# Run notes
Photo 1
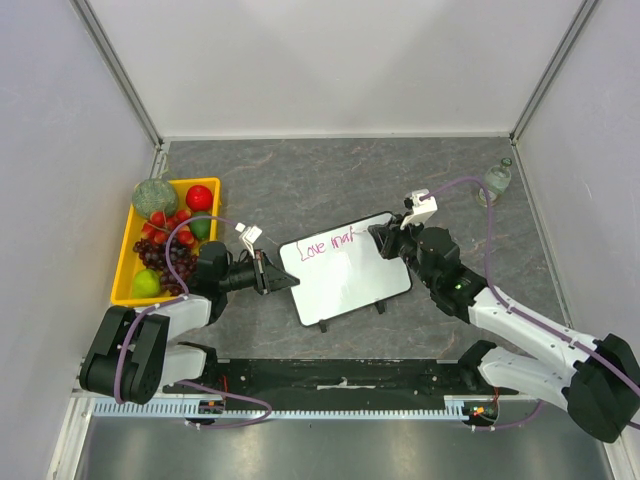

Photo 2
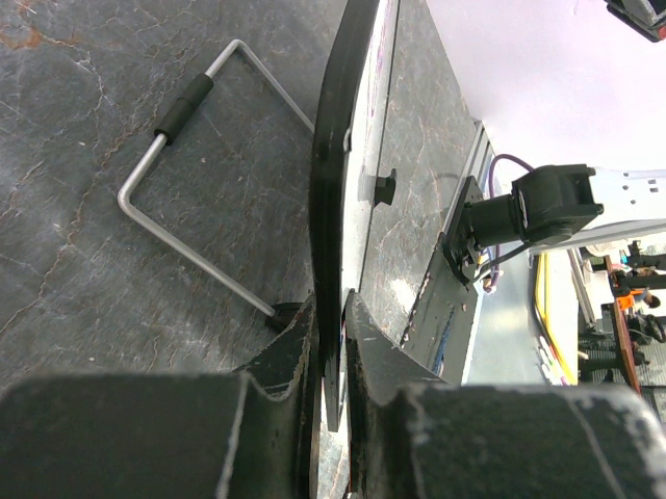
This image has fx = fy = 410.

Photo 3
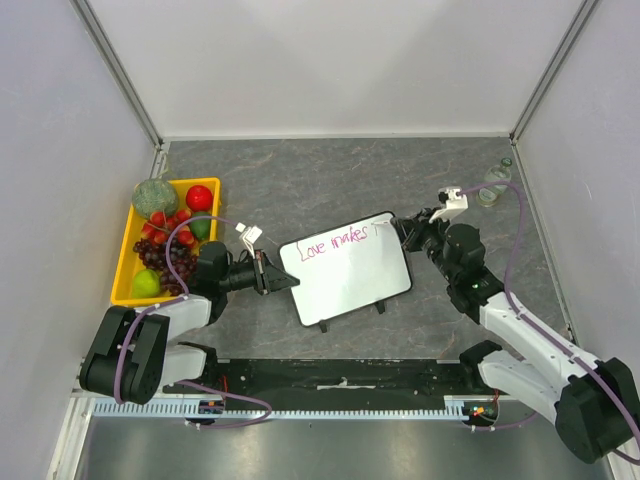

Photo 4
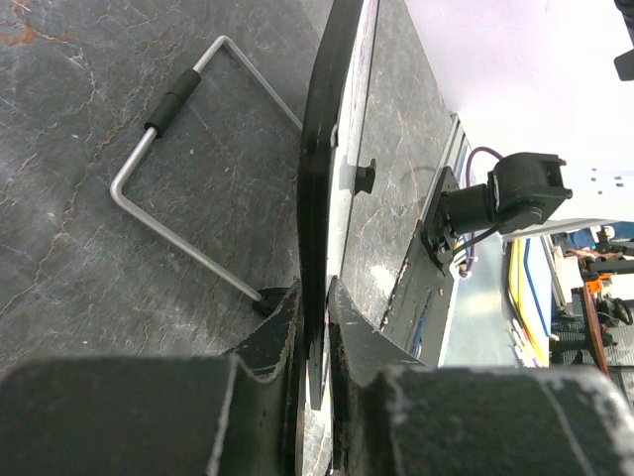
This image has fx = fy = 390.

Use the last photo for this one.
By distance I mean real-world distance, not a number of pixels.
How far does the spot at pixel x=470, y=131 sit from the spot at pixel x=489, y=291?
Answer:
31.4 cm
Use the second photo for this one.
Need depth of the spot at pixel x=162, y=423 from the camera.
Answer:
3.1 cm
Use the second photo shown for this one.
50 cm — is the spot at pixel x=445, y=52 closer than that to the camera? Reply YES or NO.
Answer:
NO
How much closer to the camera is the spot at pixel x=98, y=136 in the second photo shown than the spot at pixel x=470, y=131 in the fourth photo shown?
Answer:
58.2 cm
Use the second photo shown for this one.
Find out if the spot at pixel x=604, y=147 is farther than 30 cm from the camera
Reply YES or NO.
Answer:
YES
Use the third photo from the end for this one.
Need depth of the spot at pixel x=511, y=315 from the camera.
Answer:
66.2 cm
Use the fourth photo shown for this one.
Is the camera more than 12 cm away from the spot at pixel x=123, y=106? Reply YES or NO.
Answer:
YES
